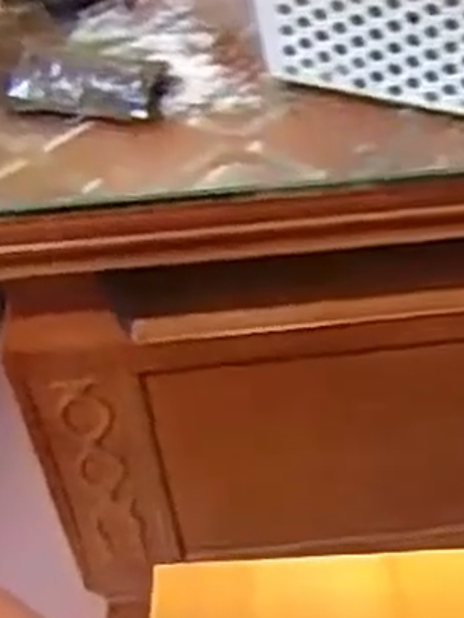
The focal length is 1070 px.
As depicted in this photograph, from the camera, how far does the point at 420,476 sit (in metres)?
0.87

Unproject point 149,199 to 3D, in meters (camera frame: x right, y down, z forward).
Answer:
(-0.047, -0.063, 0.621)

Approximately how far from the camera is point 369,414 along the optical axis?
2.662 ft

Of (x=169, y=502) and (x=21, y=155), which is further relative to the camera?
(x=169, y=502)

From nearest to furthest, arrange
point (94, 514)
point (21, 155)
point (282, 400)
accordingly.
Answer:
point (21, 155)
point (282, 400)
point (94, 514)

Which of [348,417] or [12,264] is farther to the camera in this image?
[348,417]

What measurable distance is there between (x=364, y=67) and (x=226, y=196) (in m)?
0.12

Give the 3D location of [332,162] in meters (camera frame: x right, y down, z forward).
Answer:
(0.060, -0.087, 0.629)

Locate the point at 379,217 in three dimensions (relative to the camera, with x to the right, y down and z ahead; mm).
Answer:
(90, -56, 642)

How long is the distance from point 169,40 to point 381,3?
18.7 centimetres

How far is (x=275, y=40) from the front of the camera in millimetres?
658

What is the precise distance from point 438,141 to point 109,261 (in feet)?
0.71

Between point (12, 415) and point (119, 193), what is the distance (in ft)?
2.60

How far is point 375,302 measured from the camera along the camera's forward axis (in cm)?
73.2

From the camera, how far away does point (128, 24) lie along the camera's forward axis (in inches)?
29.89

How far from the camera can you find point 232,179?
62.1 centimetres

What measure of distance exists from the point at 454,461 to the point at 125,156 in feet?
1.30

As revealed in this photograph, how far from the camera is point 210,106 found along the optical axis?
68.0cm

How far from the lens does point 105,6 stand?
78.6 cm

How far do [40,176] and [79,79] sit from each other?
0.234 feet

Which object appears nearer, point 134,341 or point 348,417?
point 134,341

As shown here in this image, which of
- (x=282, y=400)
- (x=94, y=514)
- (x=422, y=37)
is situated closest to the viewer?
(x=422, y=37)

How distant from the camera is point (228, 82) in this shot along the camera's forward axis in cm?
69.8
